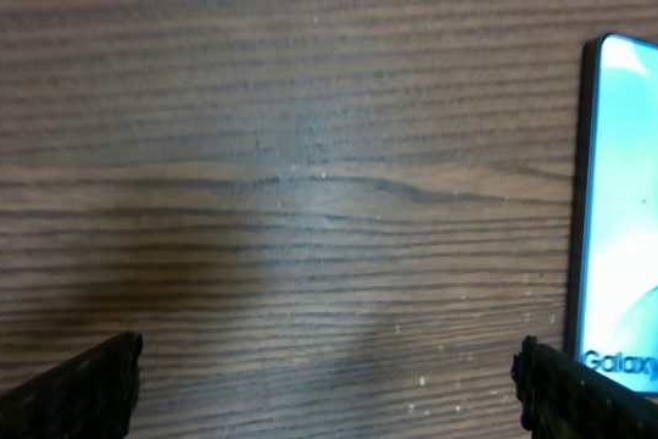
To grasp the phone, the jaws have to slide right.
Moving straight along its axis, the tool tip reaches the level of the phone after 66 millimeters.
